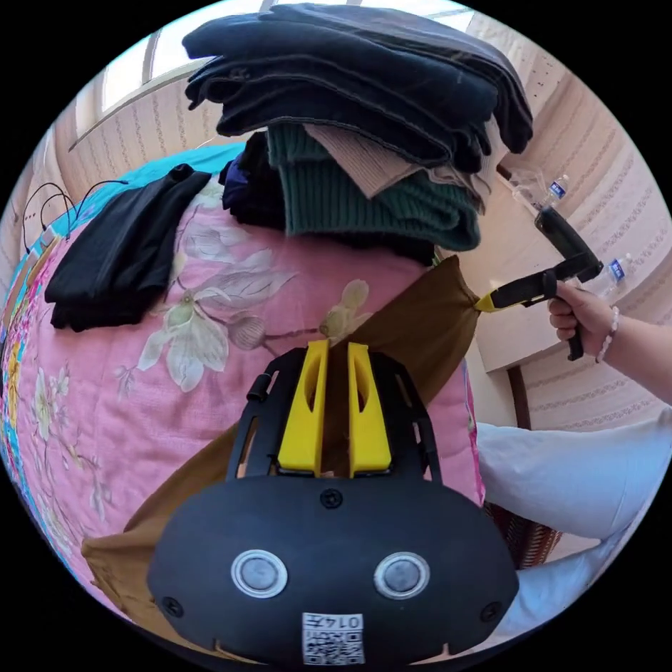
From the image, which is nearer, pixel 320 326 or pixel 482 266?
pixel 320 326

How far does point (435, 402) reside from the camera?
185 mm

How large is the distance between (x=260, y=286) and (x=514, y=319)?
129.9 centimetres

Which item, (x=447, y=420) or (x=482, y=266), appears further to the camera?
(x=482, y=266)

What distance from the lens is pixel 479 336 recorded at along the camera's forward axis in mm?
1143

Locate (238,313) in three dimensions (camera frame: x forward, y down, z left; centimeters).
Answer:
(17.6, -2.2, 9.2)

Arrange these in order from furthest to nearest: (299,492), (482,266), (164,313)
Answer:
(482,266) > (164,313) > (299,492)

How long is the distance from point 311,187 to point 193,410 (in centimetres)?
22.2

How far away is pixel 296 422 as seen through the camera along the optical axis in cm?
7.3

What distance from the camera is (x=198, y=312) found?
169 mm

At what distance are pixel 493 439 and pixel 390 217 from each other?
448 mm

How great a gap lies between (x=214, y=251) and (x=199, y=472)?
224mm

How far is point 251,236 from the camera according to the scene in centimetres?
21.7

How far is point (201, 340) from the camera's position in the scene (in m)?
0.160

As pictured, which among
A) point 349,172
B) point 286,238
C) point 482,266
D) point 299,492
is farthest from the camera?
point 482,266

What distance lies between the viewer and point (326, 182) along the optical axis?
0.514 ft

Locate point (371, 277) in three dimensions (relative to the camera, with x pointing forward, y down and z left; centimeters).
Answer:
(21.5, -6.5, -3.9)

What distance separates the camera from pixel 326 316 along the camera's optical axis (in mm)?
187

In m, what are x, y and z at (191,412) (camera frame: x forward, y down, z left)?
(0.132, 0.061, 0.119)

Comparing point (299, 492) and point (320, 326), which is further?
point (320, 326)

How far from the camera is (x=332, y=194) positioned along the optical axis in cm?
16.5

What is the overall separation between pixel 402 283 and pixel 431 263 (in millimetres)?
73

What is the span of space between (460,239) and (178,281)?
333 millimetres
